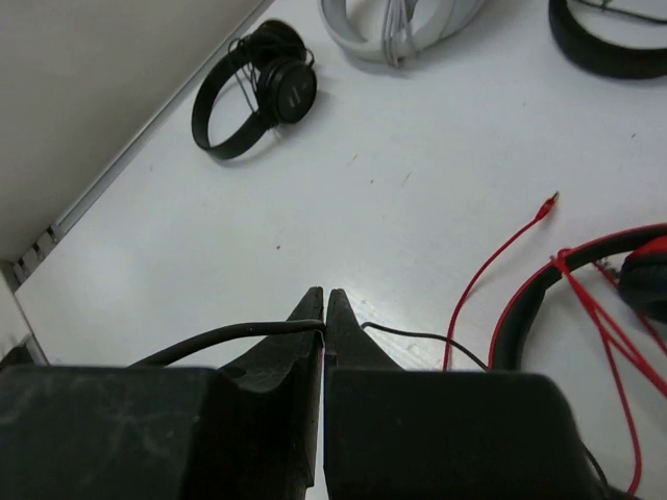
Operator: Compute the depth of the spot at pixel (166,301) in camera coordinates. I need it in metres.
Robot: approximately 0.426 meters
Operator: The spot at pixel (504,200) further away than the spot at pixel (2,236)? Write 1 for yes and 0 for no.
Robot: 0
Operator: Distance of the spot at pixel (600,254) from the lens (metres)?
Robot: approximately 0.252 meters
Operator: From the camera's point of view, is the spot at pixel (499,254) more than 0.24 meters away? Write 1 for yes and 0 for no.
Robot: 1
